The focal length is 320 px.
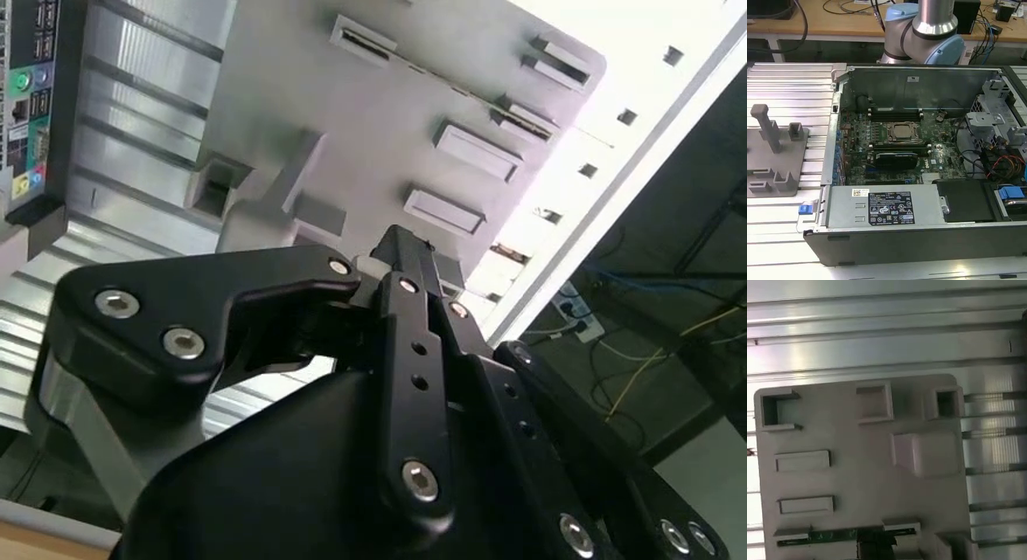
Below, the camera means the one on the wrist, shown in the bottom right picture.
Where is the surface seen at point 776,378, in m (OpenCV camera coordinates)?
(-0.120, -0.045, 0.332)

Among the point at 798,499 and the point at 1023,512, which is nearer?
the point at 798,499

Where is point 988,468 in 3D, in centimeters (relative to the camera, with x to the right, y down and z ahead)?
(11.0, 5.3, 35.6)

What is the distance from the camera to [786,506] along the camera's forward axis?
30.9 cm

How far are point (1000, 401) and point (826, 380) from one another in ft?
0.633

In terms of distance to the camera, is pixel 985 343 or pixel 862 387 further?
pixel 985 343

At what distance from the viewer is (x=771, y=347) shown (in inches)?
13.09

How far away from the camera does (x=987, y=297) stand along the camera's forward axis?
1.199 feet

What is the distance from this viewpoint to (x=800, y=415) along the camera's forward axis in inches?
12.80

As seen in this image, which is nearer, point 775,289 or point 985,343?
point 775,289

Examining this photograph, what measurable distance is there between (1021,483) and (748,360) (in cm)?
32.7

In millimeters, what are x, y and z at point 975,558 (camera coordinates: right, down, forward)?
(83, 131, 304)

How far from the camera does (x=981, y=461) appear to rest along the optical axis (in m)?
0.355

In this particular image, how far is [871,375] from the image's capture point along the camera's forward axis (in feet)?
1.134

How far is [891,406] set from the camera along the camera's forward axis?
11.79 inches

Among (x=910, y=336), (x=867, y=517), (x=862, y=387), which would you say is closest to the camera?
(x=862, y=387)

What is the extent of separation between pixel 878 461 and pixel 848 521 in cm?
6.9

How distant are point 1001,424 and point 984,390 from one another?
0.139 ft

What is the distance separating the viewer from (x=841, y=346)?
1.123ft

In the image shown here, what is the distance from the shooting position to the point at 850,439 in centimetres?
33.0

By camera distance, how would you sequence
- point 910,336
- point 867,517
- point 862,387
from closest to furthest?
1. point 862,387
2. point 867,517
3. point 910,336

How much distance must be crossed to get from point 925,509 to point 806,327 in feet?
0.770

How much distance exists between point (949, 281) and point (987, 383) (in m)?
0.121
